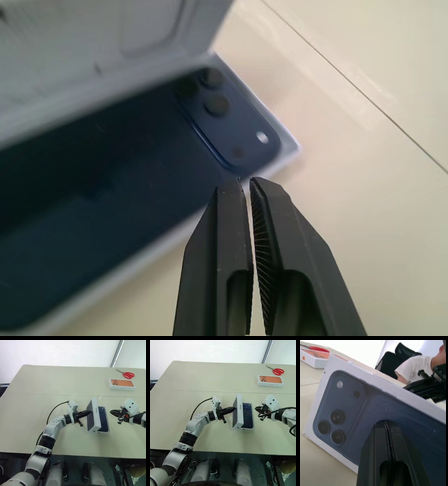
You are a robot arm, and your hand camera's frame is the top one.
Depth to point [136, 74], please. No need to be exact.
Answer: Roughly 7 inches from the viewpoint.
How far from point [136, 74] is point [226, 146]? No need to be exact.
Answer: Best guess: 3 inches.
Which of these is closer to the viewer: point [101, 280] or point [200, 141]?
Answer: It looks like point [101, 280] is nearer.
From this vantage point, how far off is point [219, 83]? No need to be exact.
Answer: Close to 7 inches.
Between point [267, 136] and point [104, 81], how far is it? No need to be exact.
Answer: I get 4 inches.
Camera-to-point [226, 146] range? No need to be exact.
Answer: That's 7 inches.
